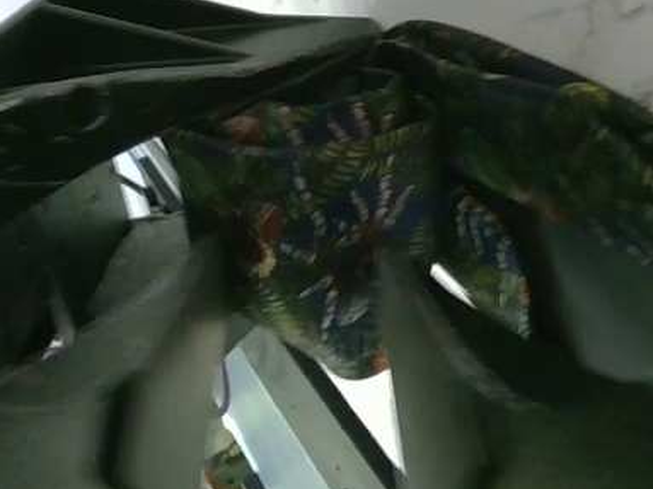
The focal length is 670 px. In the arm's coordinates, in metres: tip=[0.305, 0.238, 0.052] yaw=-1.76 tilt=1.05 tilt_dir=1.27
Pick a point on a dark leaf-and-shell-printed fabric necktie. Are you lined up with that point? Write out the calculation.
Dark leaf-and-shell-printed fabric necktie: at (394, 152)
Going straight down, the gripper lands at: (301, 251)
Error right in the image ~ 0.003 m
Error up in the image ~ 0.023 m
Image right, in the arm's axes = (cos(yaw), sin(yaw)) = (cos(-1.76), sin(-1.76)) = (-0.188, -0.982)
Image up, in the arm's axes = (-sin(yaw), cos(yaw)) = (0.982, -0.188)
Move = error right * image right + error up * image up = 0.003 * (-0.188, -0.982) + 0.023 * (0.982, -0.188) = (0.022, -0.007) m
Goal = tip + move = (0.305, 0.238) + (0.022, -0.007) = (0.327, 0.231) m
Distance to move = sqrt(0.022**2 + (-0.007)**2) = 0.023 m
Lined up (within 0.02 m)? 0.023 >= 0.02, so no
